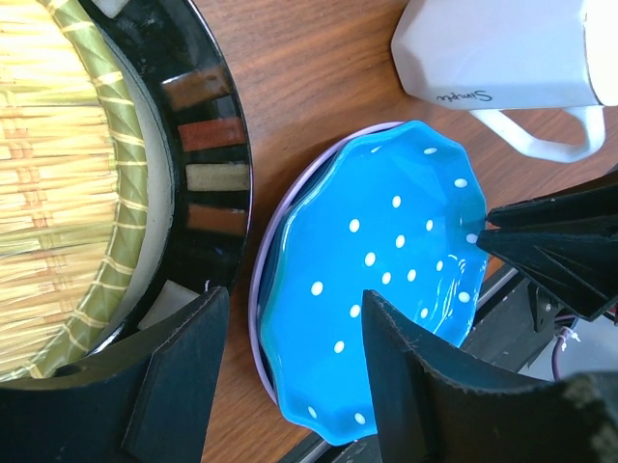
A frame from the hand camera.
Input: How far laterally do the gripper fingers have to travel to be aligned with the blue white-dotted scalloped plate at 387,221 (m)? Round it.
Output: 0.05 m right
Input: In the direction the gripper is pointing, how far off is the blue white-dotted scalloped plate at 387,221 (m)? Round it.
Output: 0.08 m
